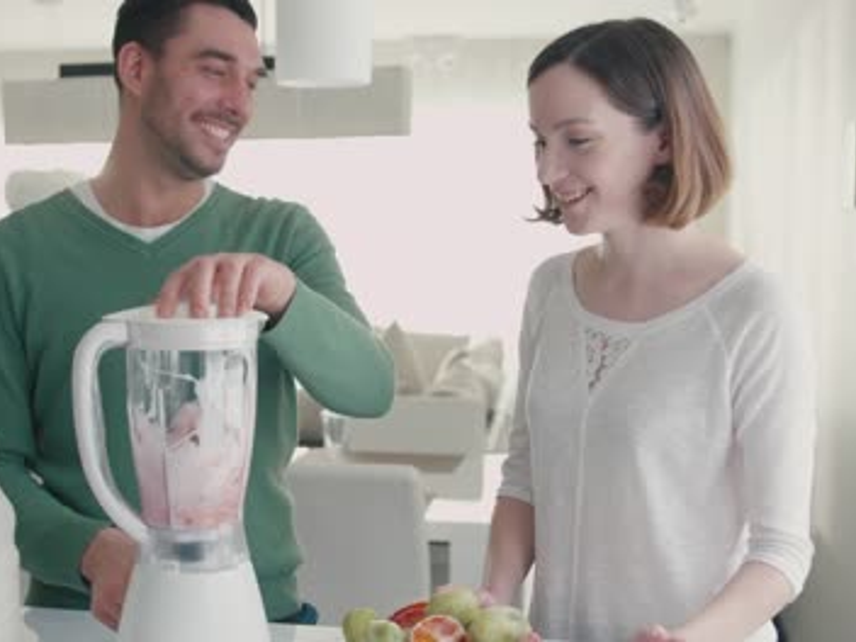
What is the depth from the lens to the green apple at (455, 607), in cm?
124.9
